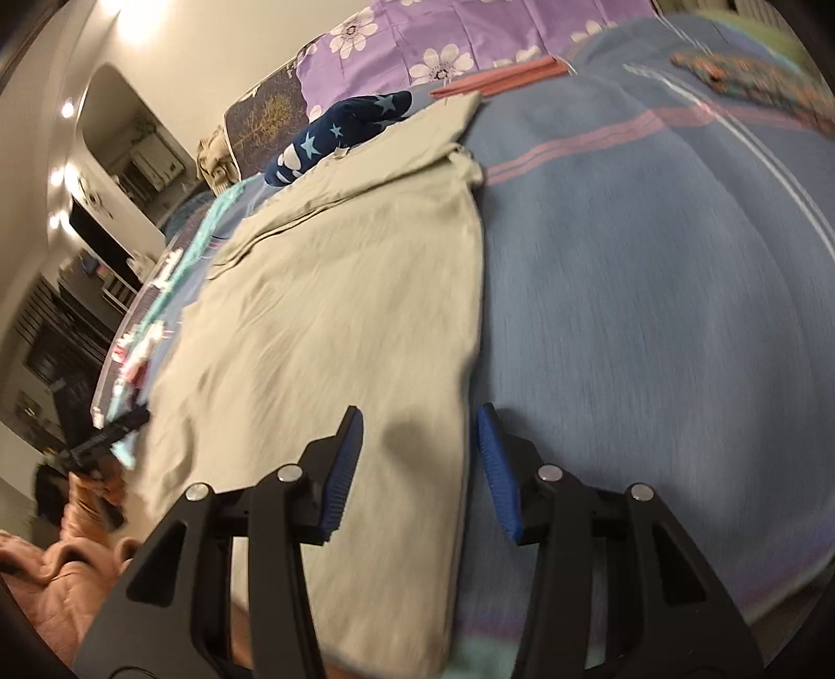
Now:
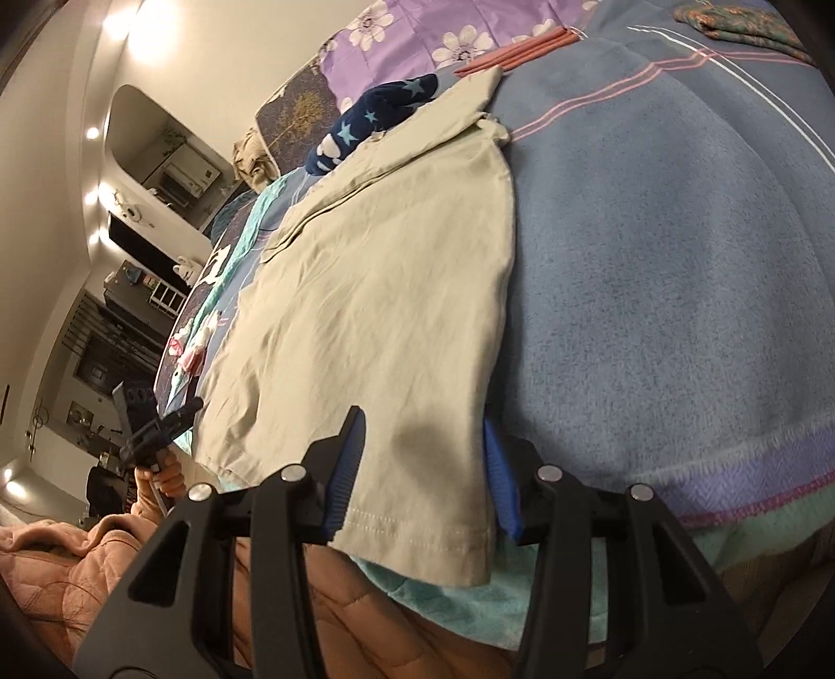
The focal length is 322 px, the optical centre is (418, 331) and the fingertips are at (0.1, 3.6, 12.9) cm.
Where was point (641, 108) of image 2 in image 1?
[637, 166]
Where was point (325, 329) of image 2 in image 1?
[263, 386]
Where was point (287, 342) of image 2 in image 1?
[225, 387]
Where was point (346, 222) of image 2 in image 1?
[295, 255]
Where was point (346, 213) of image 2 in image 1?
[296, 243]
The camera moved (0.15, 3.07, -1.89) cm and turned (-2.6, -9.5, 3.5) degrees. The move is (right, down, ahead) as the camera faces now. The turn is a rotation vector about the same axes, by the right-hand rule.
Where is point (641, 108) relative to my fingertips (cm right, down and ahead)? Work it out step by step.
Match in image 1: (637, 166)
Lens distortion: too large to triangulate
Depth ≈ 13.7 cm
Right of the camera ≈ 15.1 cm
Down from the camera ≈ -15.1 cm
Offset = (right, down, depth) - fingertips = (15.1, -15.1, 13.7) - (0.1, 3.6, 12.9) = (15.0, -18.7, 0.8) cm
Between the fingers? no
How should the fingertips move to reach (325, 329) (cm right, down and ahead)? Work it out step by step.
Match in image 1: (263, 386)
Lens distortion: too large to triangulate
Depth ≈ 20.8 cm
Right of the camera ≈ -6.2 cm
Down from the camera ≈ -0.1 cm
Offset = (right, down, depth) - fingertips = (-6.2, -0.1, 20.8) - (0.1, 3.6, 12.9) = (-6.3, -3.7, 7.9) cm
Between the fingers? no
